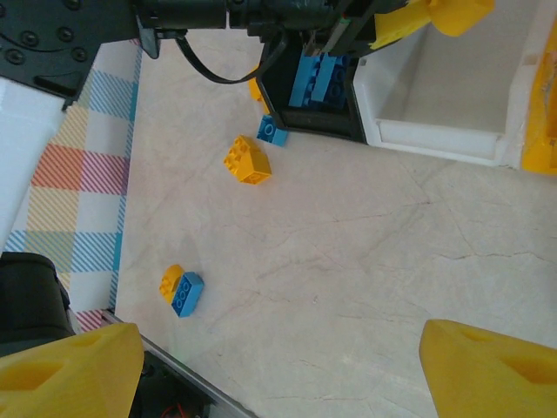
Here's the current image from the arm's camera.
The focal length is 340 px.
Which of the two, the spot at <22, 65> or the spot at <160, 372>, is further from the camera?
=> the spot at <160, 372>
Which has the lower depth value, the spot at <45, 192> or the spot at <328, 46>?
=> the spot at <328, 46>
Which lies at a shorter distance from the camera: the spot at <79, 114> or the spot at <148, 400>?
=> the spot at <148, 400>
